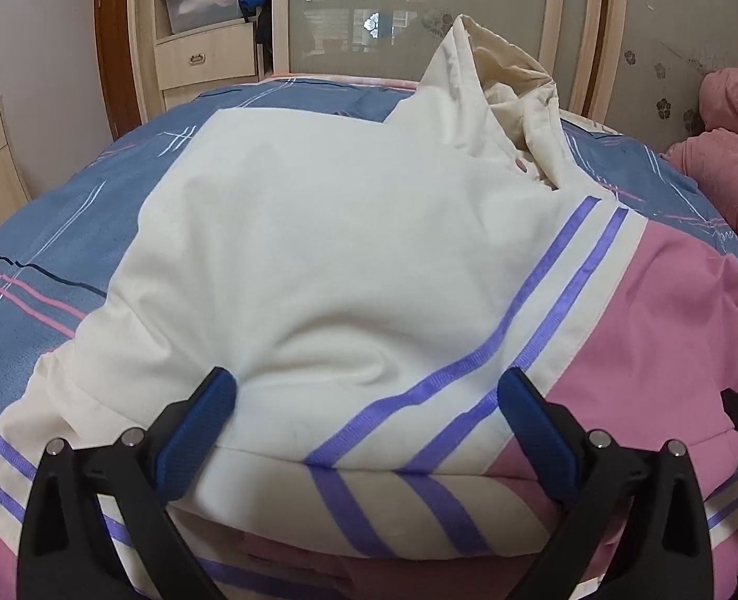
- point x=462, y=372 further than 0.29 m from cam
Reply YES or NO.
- NO.
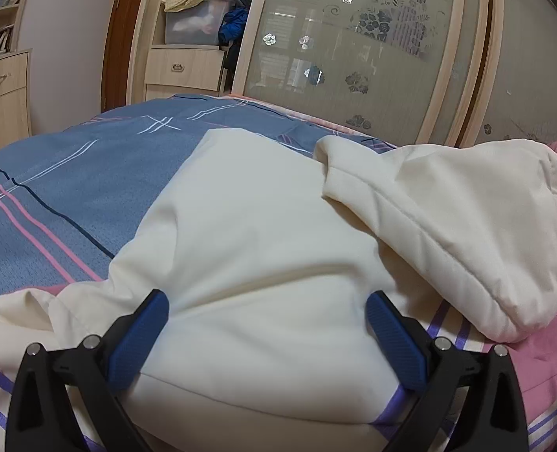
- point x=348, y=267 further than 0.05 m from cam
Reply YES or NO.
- YES.
